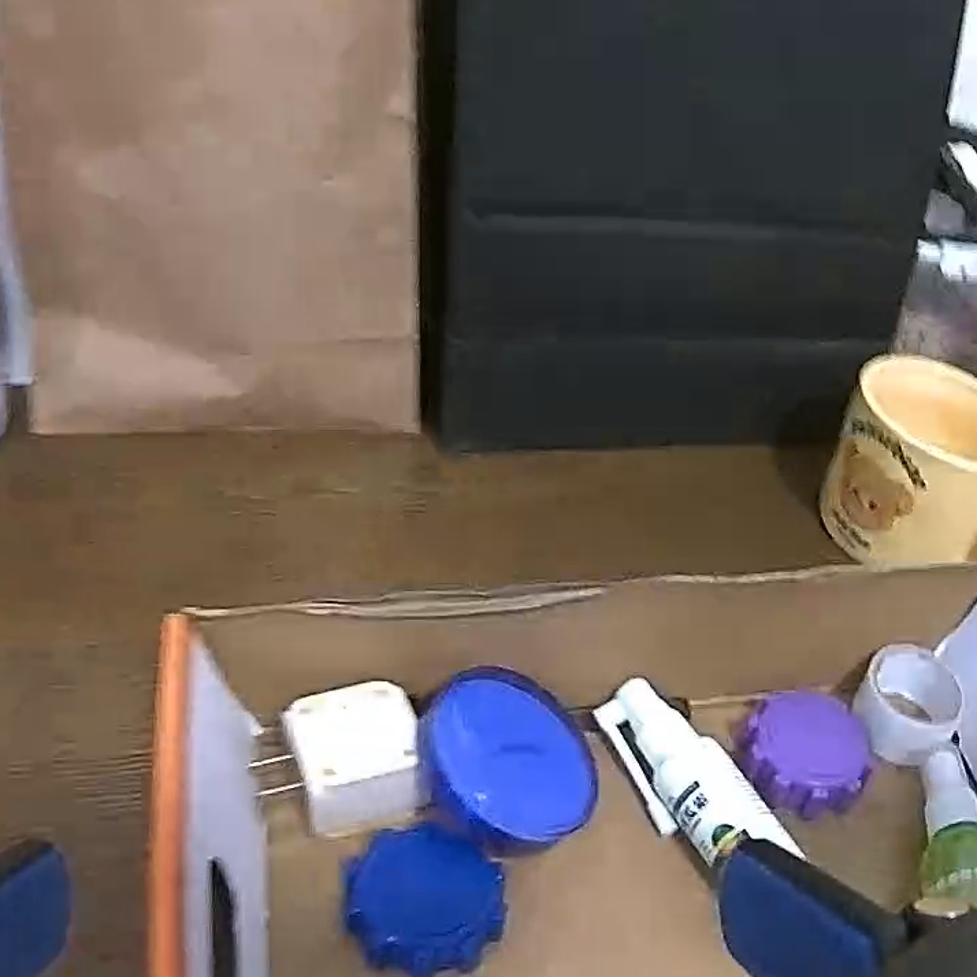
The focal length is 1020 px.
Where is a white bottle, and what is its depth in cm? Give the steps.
Position in the image: (688, 782)
Edge pixels: (654, 813), (729, 756)
Span in the image = √((729 - 654)² + (813 - 756)²) = 94 px
Physical span ≈ 3.3 cm
Depth = focal length · physical span / span in the image = 1020 · 3.3 / 94 = 35.8 cm
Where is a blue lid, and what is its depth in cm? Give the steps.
Position in the image: (422, 892)
Edge pixels: (342, 908), (503, 895)
Span in the image = √((503 - 342)² + (908 - 895)²) = 162 px
Physical span ≈ 5.1 cm
Depth = focal length · physical span / span in the image = 1020 · 5.1 / 162 = 32.1 cm
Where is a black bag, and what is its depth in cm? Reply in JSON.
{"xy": [688, 40], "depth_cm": 39.0}
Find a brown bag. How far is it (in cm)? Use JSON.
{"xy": [201, 89], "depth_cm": 42.7}
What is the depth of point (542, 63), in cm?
39.7
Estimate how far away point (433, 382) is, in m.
0.514
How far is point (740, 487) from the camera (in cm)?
51.1
